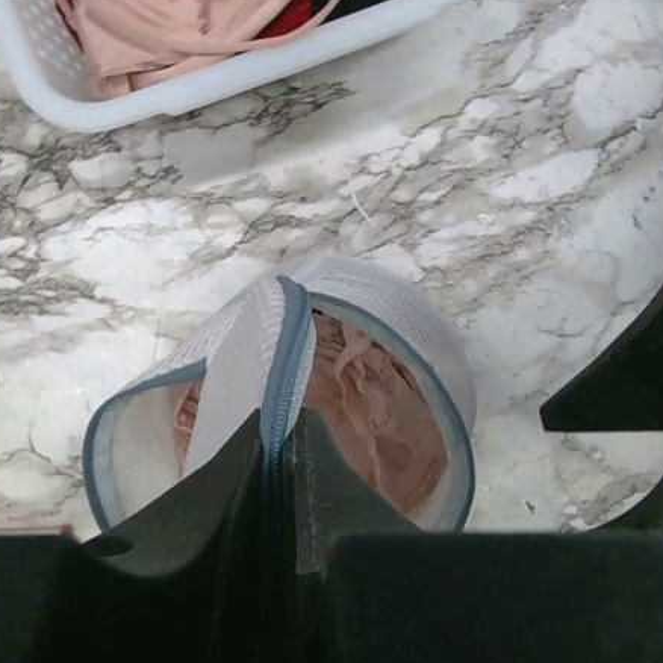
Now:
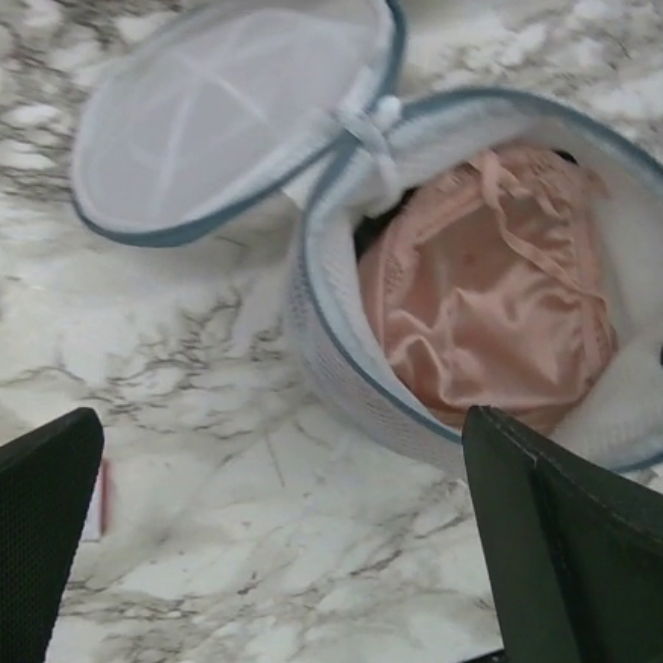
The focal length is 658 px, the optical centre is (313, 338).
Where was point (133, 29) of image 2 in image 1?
[83, 169]
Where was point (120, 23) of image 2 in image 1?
[73, 166]
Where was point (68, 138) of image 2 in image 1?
[34, 262]
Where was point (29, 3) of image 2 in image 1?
[1, 158]
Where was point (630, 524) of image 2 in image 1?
on the gripper
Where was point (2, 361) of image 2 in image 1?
out of view
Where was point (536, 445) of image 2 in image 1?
on the gripper
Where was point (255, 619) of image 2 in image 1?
out of view
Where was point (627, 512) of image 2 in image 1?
on the gripper
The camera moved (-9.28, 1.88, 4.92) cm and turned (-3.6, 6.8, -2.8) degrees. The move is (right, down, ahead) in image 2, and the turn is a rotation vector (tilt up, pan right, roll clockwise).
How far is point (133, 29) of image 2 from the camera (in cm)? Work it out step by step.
Match in image 1: (83, 169)
Lens distortion: small
Without the rotation = (83, 169) rotated by (3.6, -6.8, 2.8) degrees = (-4, 100)
Shift in x = -4 - 133 = -137 px
Pixels from centre = -4 - 313 = -317 px
Depth = (focal length × move right - pixels from centre × move ahead) / shift = (658 × (-9.28) - (-317) × 4.92) / (-137) = (-6106.24 - (-1559.64)) / (-137) = -4546.6 / (-137) = 33.2 cm
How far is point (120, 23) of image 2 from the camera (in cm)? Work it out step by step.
Match in image 1: (73, 166)
Lens distortion: small
Without the rotation = (73, 166) rotated by (3.6, -6.8, 2.8) degrees = (-15, 96)
Shift in x = -15 - 120 = -135 px
Pixels from centre = -15 - 313 = -328 px
Depth = (focal length × move right - pixels from centre × move ahead) / shift = (658 × (-9.28) - (-328) × 4.92) / (-135) = (-6106.24 - (-1613.76)) / (-135) = -4492.48 / (-135) = 33.3 cm
